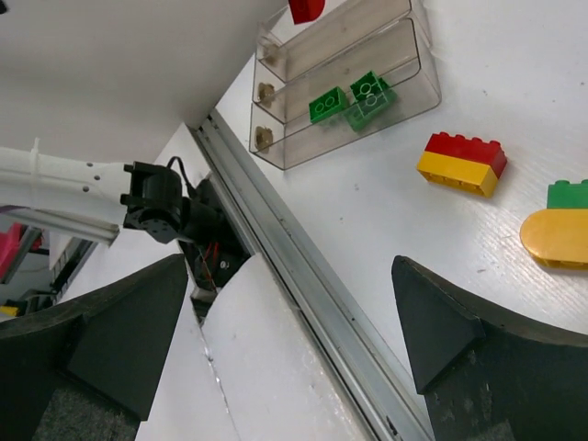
Starting from the centre of the picture, which direction leads toward the yellow lego at (470, 176), left or right?
Answer: right
With x increasing rightward, is the step dx from the yellow lego at (470, 176) to the image centre positive?
Answer: no
As seen from the camera, a string stretched from the gripper to the red lego at (476, 151) would run in which direction, left or right?
Answer: right
